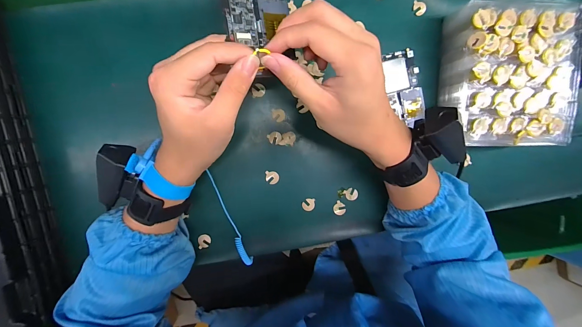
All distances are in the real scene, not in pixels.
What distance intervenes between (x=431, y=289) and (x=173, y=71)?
1.199 ft

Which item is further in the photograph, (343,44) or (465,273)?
(465,273)

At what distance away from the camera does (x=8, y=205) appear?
0.29 m

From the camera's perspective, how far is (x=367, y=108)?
23.0 cm

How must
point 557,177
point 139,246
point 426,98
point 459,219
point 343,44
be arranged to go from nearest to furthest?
1. point 343,44
2. point 139,246
3. point 459,219
4. point 426,98
5. point 557,177

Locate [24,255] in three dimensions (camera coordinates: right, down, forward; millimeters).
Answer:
(-302, 104, 299)

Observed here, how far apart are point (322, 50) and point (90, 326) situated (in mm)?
367

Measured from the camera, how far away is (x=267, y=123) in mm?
356

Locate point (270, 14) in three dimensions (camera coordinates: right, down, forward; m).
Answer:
(-0.020, -0.141, 0.250)

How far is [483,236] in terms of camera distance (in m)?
0.32

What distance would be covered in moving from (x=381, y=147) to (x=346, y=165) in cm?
12.1

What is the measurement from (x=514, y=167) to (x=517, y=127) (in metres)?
0.12

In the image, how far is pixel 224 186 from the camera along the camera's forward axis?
0.35m

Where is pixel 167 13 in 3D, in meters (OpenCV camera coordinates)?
(-0.151, -0.183, 0.322)

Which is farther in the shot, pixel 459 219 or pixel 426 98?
pixel 426 98

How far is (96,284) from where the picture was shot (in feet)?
0.94

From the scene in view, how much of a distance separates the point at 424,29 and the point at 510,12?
0.09 m

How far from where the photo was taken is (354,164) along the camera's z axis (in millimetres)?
373

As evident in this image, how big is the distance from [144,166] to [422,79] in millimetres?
364

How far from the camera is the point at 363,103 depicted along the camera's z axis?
225mm

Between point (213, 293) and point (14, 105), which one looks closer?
point (14, 105)

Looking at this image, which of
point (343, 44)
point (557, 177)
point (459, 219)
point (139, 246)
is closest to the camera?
point (343, 44)

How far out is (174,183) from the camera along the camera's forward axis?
0.27 m
